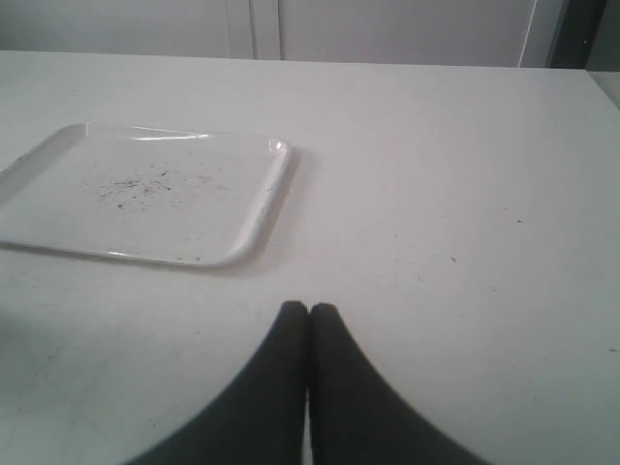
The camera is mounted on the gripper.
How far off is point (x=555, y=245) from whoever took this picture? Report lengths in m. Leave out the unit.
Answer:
0.373
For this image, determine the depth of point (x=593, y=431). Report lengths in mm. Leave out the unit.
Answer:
255
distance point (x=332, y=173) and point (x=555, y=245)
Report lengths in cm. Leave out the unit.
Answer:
20.0
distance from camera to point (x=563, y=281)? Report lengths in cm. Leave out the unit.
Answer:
34.2
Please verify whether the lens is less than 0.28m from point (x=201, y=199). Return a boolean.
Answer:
false
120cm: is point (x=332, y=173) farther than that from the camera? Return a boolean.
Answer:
false
